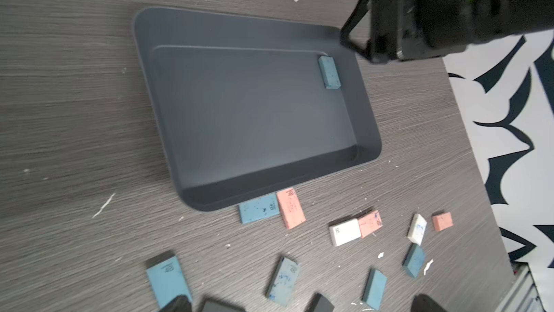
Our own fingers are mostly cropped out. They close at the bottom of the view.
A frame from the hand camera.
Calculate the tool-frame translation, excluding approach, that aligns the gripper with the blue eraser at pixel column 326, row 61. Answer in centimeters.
Right: 4.5 centimeters, up: 8.1 centimeters

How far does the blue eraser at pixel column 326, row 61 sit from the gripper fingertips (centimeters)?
33.5 centimeters

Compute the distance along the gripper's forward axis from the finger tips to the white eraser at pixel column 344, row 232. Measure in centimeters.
18.6 centimeters

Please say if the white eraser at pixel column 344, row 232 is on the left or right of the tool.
Right

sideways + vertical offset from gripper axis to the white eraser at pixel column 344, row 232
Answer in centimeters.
Right: 6.5 centimeters, down: 11.3 centimeters

